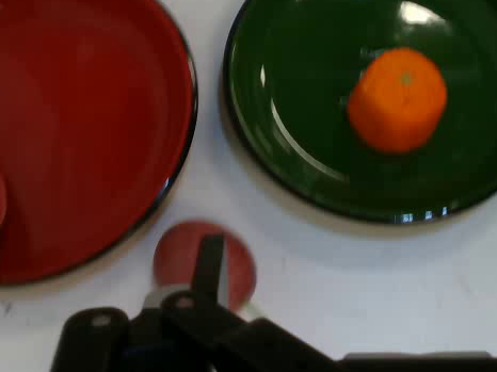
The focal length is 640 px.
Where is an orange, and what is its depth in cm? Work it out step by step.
Pixel: (398, 101)
Edge pixels: (372, 146), (426, 56)
Apparent size = √((426 − 372)² + (146 − 56)²) = 105 px
Physical size ≈ 7.0 cm
Depth = focal length × physical size ÷ apparent size = 640 × 7.0 ÷ 105 = 42.7 cm
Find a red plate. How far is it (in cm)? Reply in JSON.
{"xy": [68, 63], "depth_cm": 48.8}
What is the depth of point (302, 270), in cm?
42.9
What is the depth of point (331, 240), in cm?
43.5
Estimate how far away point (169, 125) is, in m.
0.458
